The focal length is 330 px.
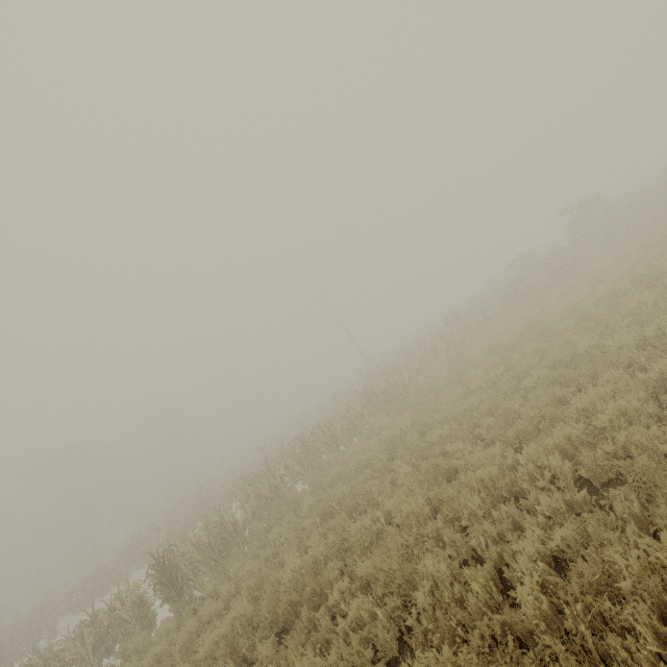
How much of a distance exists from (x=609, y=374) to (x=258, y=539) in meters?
10.2

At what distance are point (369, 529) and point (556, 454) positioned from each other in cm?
408

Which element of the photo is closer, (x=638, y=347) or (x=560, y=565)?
(x=560, y=565)

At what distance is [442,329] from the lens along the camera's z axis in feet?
68.6

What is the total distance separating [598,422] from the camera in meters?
4.89

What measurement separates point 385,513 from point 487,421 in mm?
3048

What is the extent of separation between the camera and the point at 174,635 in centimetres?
776

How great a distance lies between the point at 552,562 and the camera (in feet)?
12.5

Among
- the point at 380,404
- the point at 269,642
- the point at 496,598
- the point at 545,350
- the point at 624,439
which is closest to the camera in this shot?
the point at 496,598

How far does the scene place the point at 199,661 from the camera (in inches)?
254

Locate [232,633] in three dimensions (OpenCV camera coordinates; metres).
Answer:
(-1.90, 5.65, 6.29)

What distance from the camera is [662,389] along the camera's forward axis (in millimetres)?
5535

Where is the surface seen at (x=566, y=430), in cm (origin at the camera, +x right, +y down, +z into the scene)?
(355, 148, 508)

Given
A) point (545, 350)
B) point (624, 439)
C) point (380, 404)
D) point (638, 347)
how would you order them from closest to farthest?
point (624, 439) < point (638, 347) < point (545, 350) < point (380, 404)

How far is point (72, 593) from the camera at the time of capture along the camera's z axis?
74.1 ft

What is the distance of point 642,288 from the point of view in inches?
374

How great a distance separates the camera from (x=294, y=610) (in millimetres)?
5742

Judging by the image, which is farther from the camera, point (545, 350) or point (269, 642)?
point (545, 350)

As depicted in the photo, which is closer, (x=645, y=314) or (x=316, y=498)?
(x=645, y=314)

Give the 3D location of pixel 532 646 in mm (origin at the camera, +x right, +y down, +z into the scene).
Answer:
(1909, 3012, 3207)

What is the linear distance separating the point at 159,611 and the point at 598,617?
52.4ft

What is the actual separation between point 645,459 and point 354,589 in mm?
4651
